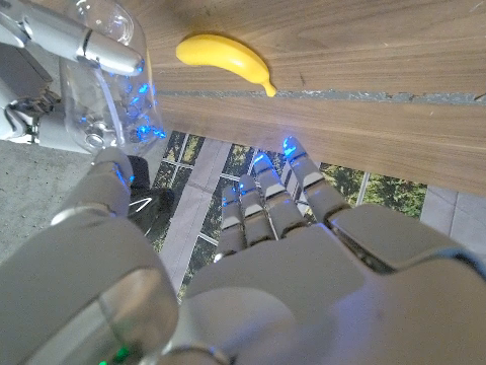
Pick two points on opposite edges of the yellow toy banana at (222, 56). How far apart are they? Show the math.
True size ≈ 13.1 cm
Endpoints: (183, 41), (268, 75)
Size in the image = √((268 - 183)² + (75 - 41)²) = 92 px
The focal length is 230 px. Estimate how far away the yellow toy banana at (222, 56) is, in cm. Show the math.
Depth = focal length · true size / size in the image = 230 · 13.1 / 92 = 32.8 cm
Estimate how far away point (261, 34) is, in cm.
28.0
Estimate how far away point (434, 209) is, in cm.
43.8
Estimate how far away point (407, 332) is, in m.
0.046
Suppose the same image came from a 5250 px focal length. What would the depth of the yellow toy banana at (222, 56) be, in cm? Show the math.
Depth = focal length · true size / size in the image = 5250 · 13.1 / 92 = 747.6 cm
